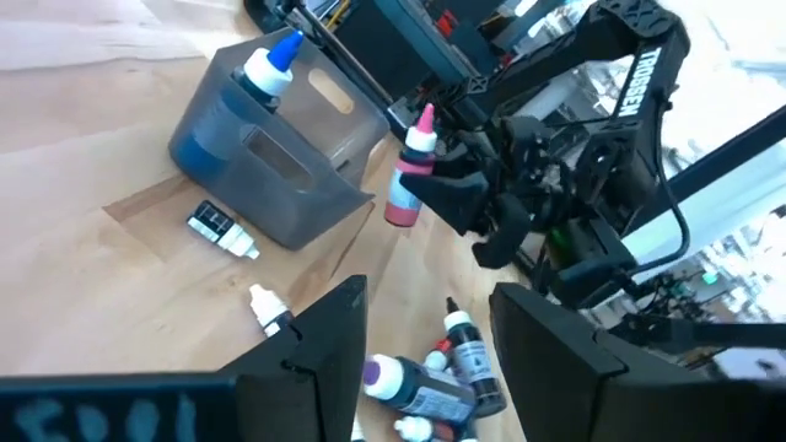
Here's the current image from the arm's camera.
<question>Tell the distance of the fingers tips to the bottle at <470, 355>.
1: 9.6 centimetres 2: 41.0 centimetres 3: 19.9 centimetres 4: 84.7 centimetres</question>
<answer>3</answer>
<question>how far ahead of the gripper tips is the white cap at <383, 370> along its axis
1: 14.4 centimetres 2: 8.2 centimetres</question>
<answer>2</answer>
<question>From what the wrist cam shows, up or down to be dead-on the white cap at <383, 370>?
1: up 2: down</question>
<answer>2</answer>
